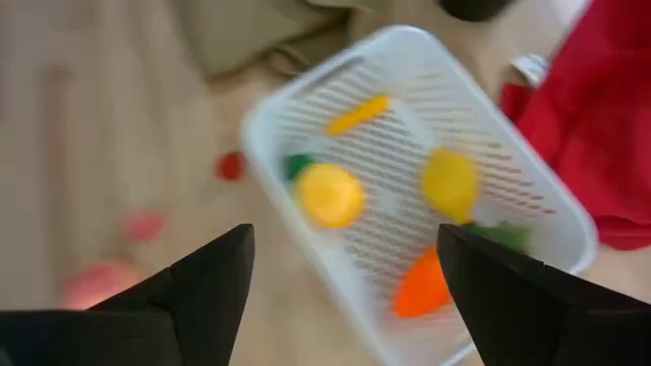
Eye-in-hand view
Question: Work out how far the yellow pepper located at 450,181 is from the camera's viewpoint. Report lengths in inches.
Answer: 10.0 inches

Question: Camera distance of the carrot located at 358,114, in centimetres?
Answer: 29.8 centimetres

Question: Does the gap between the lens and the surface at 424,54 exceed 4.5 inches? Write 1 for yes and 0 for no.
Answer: 1

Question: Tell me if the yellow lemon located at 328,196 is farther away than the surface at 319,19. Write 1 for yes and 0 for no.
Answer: 0

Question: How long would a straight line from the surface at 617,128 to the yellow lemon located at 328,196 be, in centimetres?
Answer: 25.0 centimetres

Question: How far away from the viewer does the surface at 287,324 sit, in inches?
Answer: 10.6 inches

